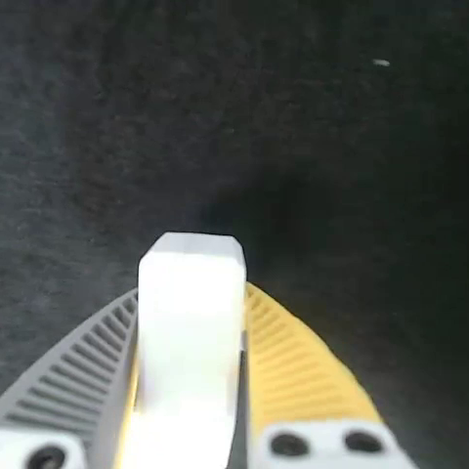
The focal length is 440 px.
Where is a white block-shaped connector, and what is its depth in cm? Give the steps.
Position in the image: (191, 274)
Opposite edges: (138, 348), (238, 353)
Span in pixels = √((238 - 138)² + (353 - 348)²) = 100 px
True span ≈ 2.3 cm
Depth = focal length · true span / span in pixels = 440 · 2.3 / 100 = 10.1 cm
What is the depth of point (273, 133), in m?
0.115
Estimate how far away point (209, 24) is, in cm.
10.7
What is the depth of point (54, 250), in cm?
13.2
